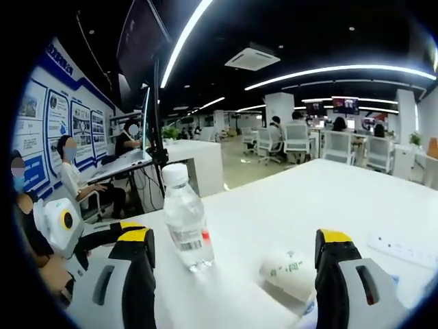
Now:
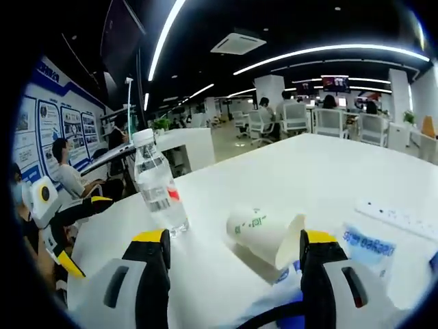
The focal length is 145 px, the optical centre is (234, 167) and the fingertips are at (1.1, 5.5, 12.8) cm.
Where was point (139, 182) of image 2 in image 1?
[171, 223]
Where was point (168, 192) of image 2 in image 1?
[202, 234]
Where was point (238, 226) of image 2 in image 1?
[274, 269]
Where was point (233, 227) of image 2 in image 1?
[269, 270]
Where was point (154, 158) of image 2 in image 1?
[189, 201]
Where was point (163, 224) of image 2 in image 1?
[191, 261]
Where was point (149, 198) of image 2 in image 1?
[180, 239]
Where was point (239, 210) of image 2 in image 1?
[274, 254]
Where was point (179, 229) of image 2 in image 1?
[204, 264]
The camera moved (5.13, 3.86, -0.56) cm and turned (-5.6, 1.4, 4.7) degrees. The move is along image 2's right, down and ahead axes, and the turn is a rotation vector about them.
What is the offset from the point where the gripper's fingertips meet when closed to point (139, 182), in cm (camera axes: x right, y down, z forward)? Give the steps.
In image 1: (171, 223)
Lens distortion: too large to triangulate
Depth ≈ 16.3 cm
Right of the camera ≈ -12.6 cm
Down from the camera ≈ 2.1 cm
Offset = (right, down, depth) − fingertips = (-12.6, 2.1, 16.3) − (1.1, 5.5, 12.8) = (-13.7, -3.4, 3.5) cm
Would the fingertips close on that exact spot? no
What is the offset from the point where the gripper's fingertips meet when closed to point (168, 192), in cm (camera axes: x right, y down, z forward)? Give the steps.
In image 1: (202, 234)
Lens distortion: too large to triangulate
Depth ≈ 18.2 cm
Right of the camera ≈ -9.0 cm
Down from the camera ≈ 3.4 cm
Offset = (right, down, depth) − fingertips = (-9.0, 3.4, 18.2) − (1.1, 5.5, 12.8) = (-10.1, -2.1, 5.4) cm
Would the fingertips close on that exact spot? no
